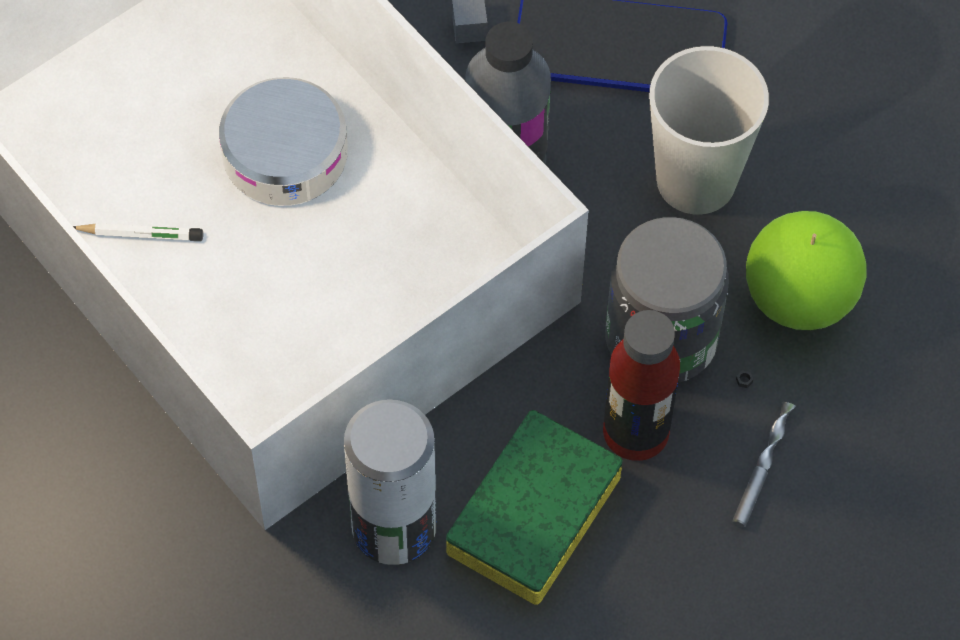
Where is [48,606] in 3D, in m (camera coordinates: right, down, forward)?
(-0.268, 0.178, 1.625)

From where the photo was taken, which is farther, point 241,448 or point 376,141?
point 376,141

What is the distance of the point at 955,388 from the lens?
1700 millimetres

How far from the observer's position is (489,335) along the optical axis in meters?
1.66

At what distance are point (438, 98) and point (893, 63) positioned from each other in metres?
0.33

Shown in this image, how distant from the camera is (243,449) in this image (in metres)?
1.56

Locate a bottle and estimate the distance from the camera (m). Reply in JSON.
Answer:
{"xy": [642, 387], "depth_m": 1.586}

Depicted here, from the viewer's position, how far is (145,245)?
5.717 ft

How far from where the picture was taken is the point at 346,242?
1745mm

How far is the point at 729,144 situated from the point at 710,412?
17.3 centimetres

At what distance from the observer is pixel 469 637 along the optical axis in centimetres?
161.7

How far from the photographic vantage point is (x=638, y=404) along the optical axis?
1.60 meters

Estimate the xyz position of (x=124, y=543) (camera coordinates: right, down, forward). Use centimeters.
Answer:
(-22.3, 14.0, 164.5)

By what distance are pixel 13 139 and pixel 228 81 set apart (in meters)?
0.15

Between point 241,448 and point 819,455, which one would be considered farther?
point 819,455

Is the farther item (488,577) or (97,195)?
(97,195)

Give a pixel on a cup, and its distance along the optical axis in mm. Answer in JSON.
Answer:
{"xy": [707, 113], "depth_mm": 1749}

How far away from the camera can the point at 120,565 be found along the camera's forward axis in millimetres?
1638

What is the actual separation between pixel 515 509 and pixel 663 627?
0.12 metres
